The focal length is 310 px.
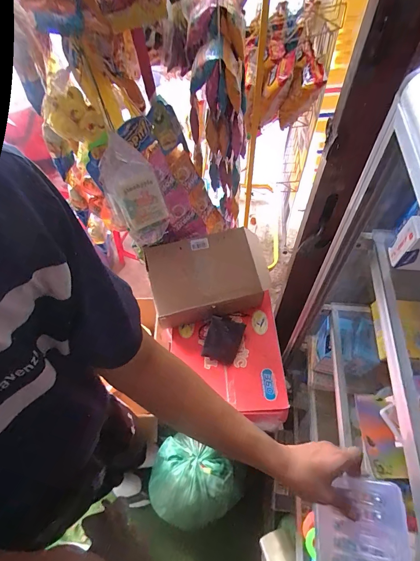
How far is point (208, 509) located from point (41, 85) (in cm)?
120.7

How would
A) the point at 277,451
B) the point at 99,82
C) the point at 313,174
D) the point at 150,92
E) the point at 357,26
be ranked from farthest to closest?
the point at 313,174 > the point at 357,26 > the point at 150,92 > the point at 99,82 > the point at 277,451

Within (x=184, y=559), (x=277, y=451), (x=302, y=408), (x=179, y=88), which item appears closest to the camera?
(x=277, y=451)

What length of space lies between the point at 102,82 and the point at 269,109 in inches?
22.58

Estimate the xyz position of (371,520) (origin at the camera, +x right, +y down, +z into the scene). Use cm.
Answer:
(21.8, 32.4, 39.6)

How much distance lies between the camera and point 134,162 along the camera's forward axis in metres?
0.66

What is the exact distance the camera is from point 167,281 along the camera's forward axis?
2.831 ft

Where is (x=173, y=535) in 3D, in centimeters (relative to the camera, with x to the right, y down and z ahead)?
(-13.7, 97.5, 112.0)

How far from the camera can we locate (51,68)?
74.4cm

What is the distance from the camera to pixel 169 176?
0.77 m

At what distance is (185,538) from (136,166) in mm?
1303

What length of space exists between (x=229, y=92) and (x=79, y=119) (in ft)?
1.03

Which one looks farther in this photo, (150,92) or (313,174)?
(313,174)

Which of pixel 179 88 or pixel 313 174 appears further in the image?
pixel 313 174

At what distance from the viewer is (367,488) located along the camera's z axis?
41.0 cm

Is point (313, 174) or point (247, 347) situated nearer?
point (247, 347)

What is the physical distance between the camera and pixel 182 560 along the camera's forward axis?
107.0 centimetres

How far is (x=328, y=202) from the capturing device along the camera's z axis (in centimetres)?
66.1

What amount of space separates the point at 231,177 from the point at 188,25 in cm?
36.2

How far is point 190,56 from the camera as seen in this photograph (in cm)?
72.7

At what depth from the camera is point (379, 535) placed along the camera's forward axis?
39.2 cm

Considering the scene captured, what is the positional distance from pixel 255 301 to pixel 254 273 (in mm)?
94

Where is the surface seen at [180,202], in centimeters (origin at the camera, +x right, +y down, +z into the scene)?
(-7.8, -20.3, 82.5)
